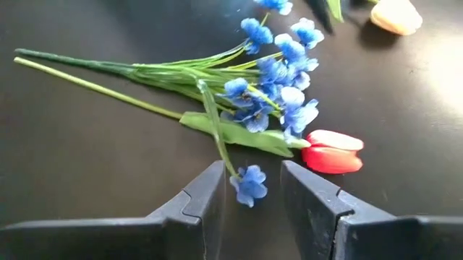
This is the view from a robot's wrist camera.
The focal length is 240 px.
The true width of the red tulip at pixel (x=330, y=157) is 40 millimeters.
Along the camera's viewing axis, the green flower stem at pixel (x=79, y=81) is 229 millimeters out.
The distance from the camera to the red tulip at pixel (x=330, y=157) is 179 millimeters.
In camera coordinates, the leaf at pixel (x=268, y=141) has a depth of 187 millimeters.
